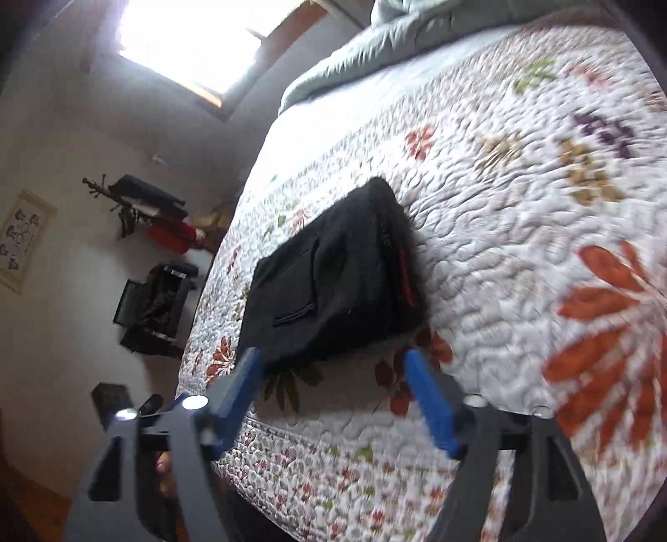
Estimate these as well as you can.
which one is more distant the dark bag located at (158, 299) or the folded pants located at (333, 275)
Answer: The dark bag.
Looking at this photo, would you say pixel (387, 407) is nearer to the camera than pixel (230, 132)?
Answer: Yes.
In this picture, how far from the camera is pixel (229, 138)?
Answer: 2.00 m.
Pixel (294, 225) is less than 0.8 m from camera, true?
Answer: Yes.
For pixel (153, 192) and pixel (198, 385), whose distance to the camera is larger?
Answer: Pixel (153, 192).
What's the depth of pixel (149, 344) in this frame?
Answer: 1.51 m.
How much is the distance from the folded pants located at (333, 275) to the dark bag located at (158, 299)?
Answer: 1.91 m.
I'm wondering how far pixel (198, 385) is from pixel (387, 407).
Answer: 0.54 m.
